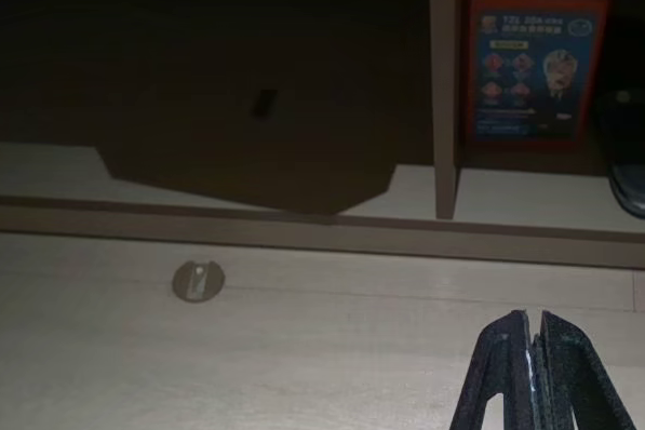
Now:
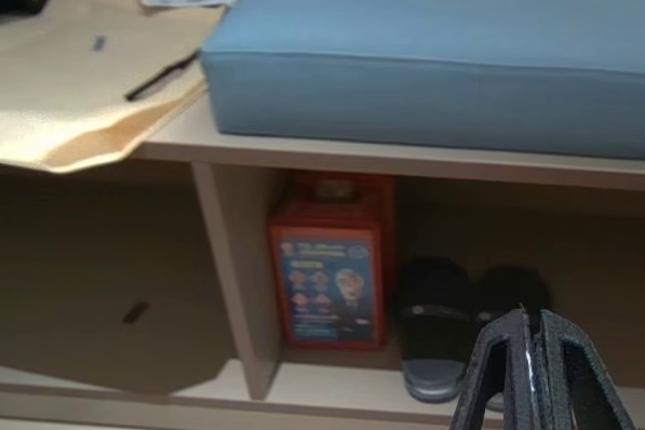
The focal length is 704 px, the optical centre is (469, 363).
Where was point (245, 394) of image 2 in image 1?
[431, 213]
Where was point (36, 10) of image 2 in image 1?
out of view
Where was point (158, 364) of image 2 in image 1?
[313, 173]
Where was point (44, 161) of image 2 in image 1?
out of view
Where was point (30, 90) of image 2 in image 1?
out of view
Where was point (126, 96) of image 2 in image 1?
out of view
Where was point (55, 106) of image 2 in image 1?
out of view
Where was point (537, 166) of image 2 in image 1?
out of view
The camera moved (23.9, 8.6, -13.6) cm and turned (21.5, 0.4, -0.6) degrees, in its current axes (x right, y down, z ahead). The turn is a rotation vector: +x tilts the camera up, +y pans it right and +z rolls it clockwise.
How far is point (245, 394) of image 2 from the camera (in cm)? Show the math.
Same point in image 1: (431, 213)
Lens distortion: small
Without the rotation = (431, 213) rotated by (-21.5, -0.4, 0.6) degrees = (427, 480)
Disparity in x = 427 − 245 = 182 px
Pixels from centre = 427 − 469 = -42 px
Depth = (focal length × move right − pixels from centre × move ahead) ÷ disparity = (704 × 23.9 − (-42) × (-13.6)) ÷ 182 = (16825.6 − 571.2) ÷ 182 = 16254.4 ÷ 182 = 89.3 cm
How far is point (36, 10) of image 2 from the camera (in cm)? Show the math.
Same point in image 1: out of view, so can't triangulate
Depth ≈ 87.5 cm
